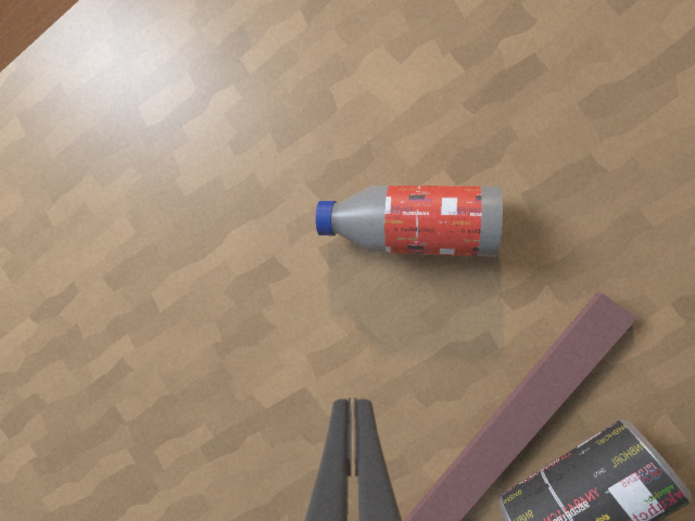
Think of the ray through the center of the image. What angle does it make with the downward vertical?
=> approx. 12°
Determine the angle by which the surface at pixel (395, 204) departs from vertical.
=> approx. 67°
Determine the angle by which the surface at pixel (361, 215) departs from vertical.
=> approx. 63°
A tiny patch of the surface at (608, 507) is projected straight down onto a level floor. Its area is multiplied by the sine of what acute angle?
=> approx. 77°
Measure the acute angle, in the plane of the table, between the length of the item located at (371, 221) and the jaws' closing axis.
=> approx. 2°
